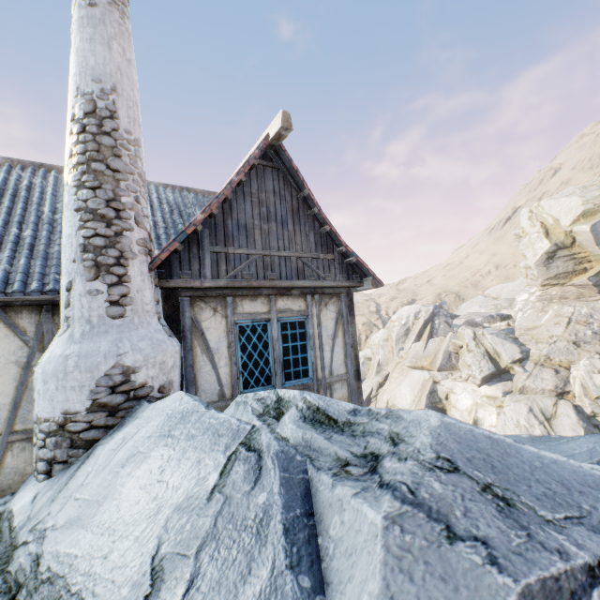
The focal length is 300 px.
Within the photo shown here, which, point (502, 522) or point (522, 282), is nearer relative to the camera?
point (502, 522)

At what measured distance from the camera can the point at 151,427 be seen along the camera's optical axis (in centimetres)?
300

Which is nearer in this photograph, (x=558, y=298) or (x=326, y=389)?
(x=326, y=389)

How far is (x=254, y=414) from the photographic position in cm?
369

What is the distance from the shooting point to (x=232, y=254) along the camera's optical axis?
535 cm

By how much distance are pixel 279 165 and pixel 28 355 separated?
5.27 meters

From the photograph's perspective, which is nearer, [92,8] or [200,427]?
[200,427]

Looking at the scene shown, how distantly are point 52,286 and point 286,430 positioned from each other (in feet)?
13.0

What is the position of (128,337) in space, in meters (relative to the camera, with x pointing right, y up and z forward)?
(-2.20, -0.48, 3.86)

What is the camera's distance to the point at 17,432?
166 inches

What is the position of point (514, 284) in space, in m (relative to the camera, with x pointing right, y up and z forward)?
(25.75, 1.86, 36.06)

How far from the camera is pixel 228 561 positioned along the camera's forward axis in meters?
1.74

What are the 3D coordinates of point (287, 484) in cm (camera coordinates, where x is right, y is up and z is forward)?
(-9, -124, 202)

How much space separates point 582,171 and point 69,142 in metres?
88.9

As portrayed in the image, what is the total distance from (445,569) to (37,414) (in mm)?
4400

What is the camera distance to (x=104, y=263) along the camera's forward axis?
3.89 metres

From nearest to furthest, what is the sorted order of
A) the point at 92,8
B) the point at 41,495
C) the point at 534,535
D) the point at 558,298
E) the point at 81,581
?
the point at 534,535, the point at 81,581, the point at 41,495, the point at 92,8, the point at 558,298

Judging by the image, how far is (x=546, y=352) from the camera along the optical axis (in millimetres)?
22797

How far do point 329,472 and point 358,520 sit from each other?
43 cm

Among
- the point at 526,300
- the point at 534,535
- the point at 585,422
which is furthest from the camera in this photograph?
the point at 526,300

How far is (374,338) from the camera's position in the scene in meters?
37.9

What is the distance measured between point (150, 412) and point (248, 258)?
10.1 ft

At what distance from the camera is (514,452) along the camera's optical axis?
2.08m
